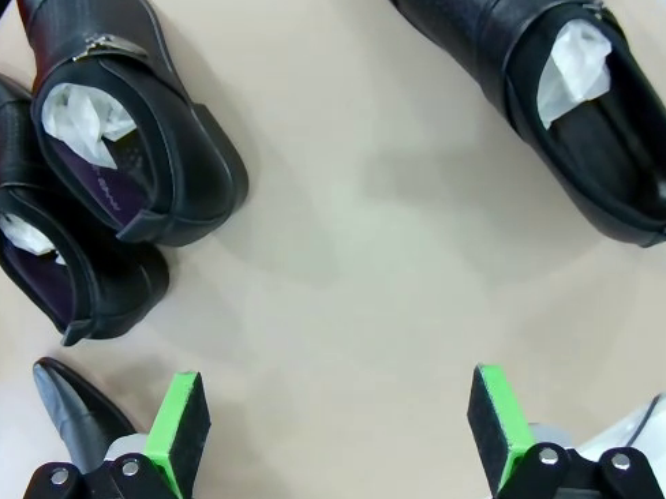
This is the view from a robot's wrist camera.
please estimate depth for the point at (292,450)
Give it in inches.
~15.2 inches

please estimate depth for the point at (560,469)
Give it in inches.
~3.3 inches

please estimate depth for the point at (10,293)
Give it in inches.
~16.7 inches

please estimate depth for the point at (347,85)
Give it in inches.
~11.7 inches

please estimate depth for the point at (55,44)
Give it in inches.
~10.1 inches

